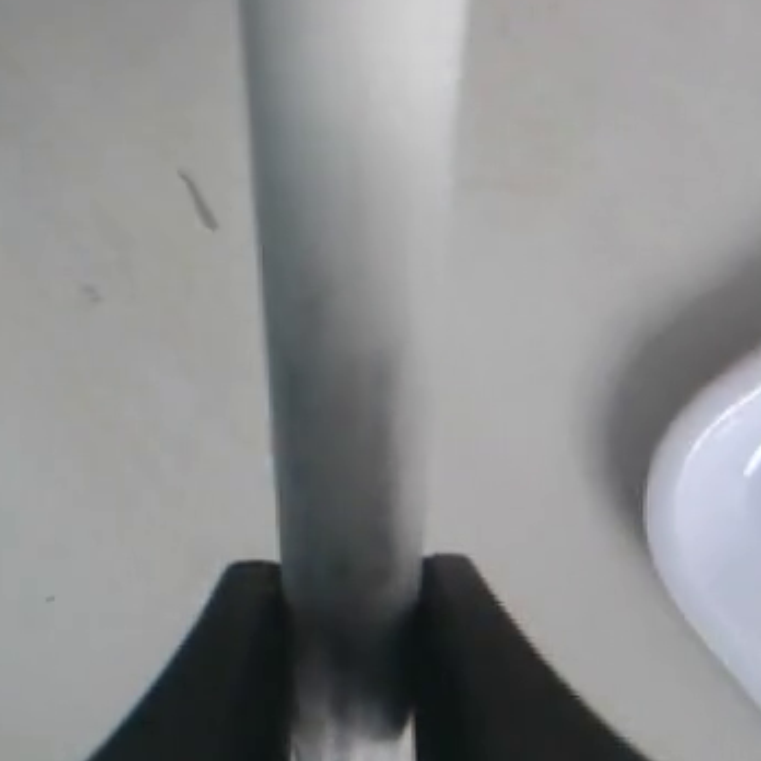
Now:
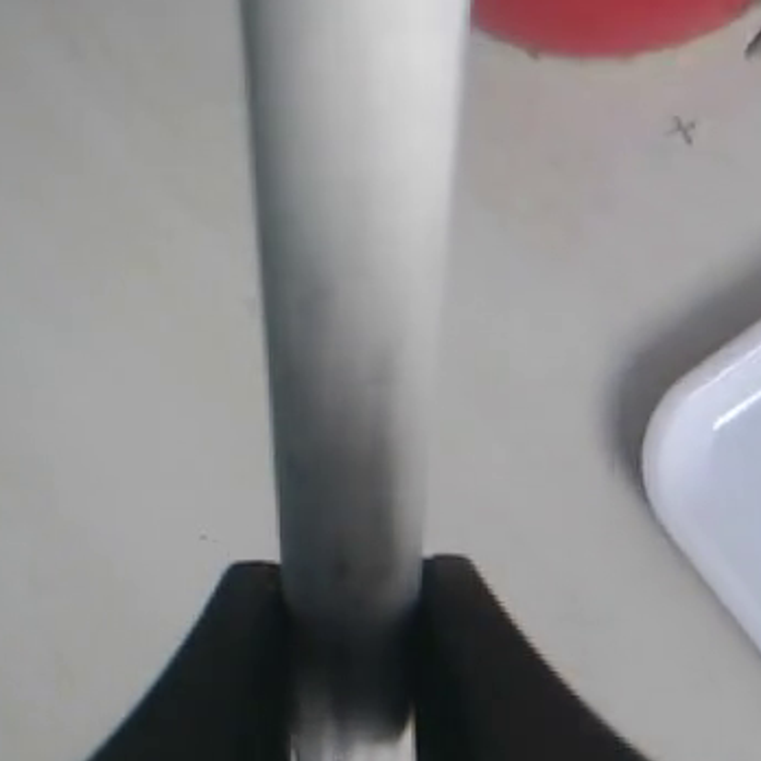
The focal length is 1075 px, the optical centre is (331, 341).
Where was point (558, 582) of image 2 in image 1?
hidden
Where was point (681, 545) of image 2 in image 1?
[704, 633]
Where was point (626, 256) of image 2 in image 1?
[621, 187]
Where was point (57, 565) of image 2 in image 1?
out of view
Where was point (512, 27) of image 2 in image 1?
out of view
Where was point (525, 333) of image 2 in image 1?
[470, 309]
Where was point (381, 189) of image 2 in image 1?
moved
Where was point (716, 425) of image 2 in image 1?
[760, 450]
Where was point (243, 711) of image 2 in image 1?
on the gripper
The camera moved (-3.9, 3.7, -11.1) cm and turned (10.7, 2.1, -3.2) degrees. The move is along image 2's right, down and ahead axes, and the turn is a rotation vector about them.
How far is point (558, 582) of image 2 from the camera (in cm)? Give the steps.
Match in image 1: hidden, so can't triangulate
Depth by eye ≈ 31.4 cm
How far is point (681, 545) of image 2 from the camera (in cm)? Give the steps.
Match in image 1: (704, 633)
Lens distortion: small
Without the rotation = (704, 633) rotated by (-10.7, -2.1, 3.2) degrees = (662, 879)
Shift in y = 879 - 545 = 334 px
Pixels from centre = 879 - 341 = 538 px
Depth = (focal length × move down - pixels from centre × move ahead) / shift = (1075 × 3.7 - 538 × (-11.1)) / 334 = (3977.5 - (-5971.8)) / 334 = 9949.3 / 334 = 29.8 cm
